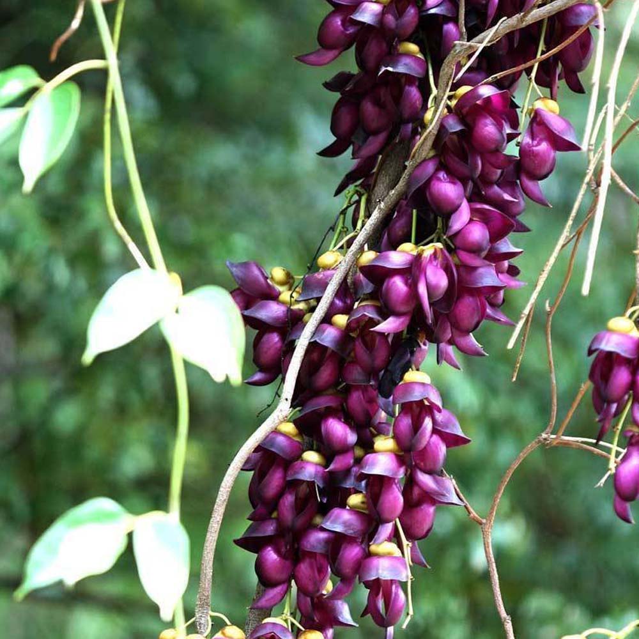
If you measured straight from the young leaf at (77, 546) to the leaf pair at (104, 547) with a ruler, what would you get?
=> 1.5 centimeters
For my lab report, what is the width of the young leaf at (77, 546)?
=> 3.7 centimeters
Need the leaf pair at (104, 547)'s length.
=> 8.4 centimeters
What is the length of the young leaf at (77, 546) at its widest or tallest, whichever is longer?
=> 7.4 centimeters
